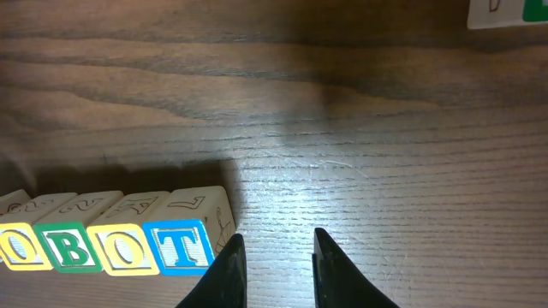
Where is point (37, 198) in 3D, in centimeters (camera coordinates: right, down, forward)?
(-13.6, 2.6, 16.0)

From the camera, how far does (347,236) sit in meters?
0.14

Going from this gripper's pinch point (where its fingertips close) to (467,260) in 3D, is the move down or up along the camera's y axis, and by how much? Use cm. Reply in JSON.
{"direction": "down", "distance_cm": 1.8}

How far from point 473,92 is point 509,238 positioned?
2.88 inches

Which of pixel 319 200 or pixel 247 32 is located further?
pixel 319 200

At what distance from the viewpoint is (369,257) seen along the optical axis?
144 millimetres

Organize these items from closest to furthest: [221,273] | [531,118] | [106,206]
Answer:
[221,273] < [531,118] < [106,206]

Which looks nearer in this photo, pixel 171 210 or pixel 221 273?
pixel 221 273

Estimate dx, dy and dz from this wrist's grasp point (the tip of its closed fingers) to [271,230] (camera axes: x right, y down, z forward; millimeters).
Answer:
(0, 7, 53)

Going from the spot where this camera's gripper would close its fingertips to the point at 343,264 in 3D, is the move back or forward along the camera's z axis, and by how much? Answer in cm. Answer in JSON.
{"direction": "back", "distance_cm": 2.7}

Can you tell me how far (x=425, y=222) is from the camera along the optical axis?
132 millimetres

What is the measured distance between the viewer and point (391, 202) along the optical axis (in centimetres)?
13.1

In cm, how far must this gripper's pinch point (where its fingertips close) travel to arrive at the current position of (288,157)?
5.0

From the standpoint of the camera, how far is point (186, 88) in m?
0.13

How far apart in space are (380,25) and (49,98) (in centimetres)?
16.1

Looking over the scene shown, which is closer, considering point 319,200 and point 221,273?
point 221,273

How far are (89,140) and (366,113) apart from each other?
140mm

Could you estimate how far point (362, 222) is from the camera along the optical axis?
0.14 meters

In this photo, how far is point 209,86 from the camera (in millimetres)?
126

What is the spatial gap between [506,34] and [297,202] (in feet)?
0.35

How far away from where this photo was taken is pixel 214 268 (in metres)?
0.07

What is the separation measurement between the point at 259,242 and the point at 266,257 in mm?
11

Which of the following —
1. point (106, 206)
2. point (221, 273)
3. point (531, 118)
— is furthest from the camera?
point (106, 206)

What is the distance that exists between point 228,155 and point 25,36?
0.11 meters

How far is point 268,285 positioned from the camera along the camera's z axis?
0.531 feet

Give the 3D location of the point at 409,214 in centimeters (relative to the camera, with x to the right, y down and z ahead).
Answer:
(6.6, 2.9, 13.2)

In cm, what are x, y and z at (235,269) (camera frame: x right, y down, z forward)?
(-1.0, 3.1, 7.3)
